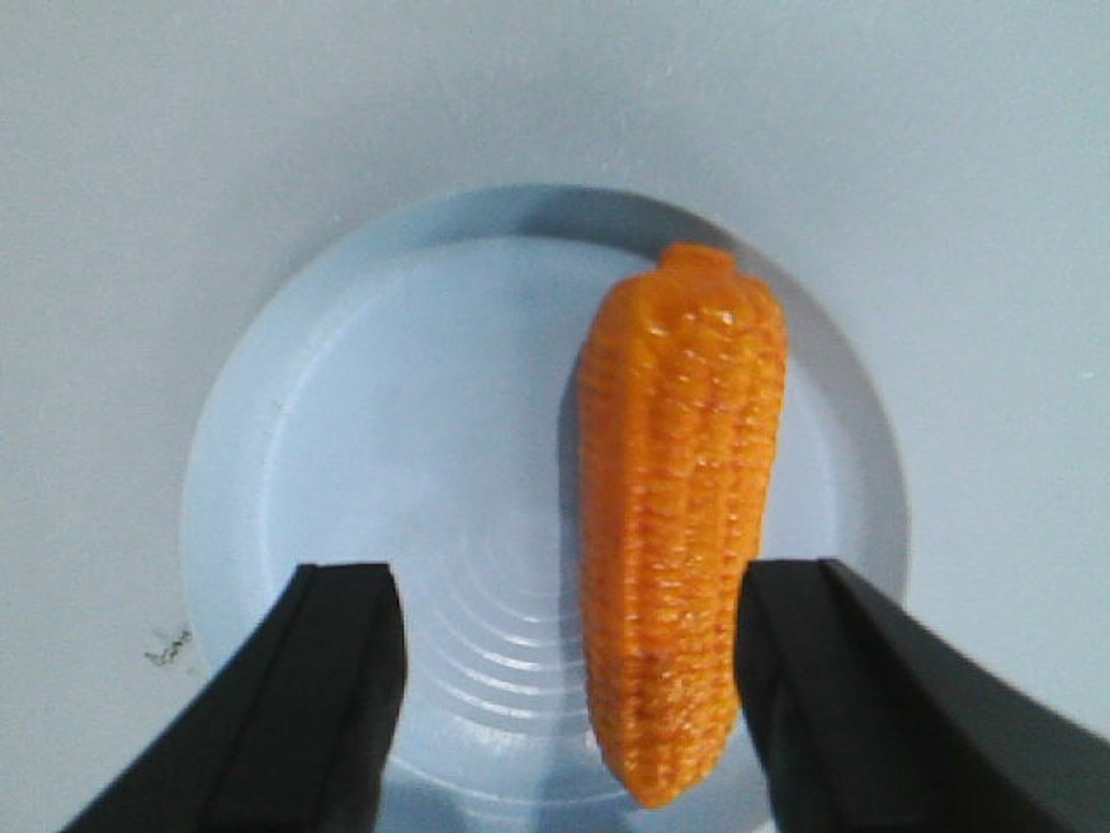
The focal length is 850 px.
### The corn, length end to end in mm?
130

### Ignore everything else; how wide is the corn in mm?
42

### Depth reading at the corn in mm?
183

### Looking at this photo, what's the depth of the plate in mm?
232

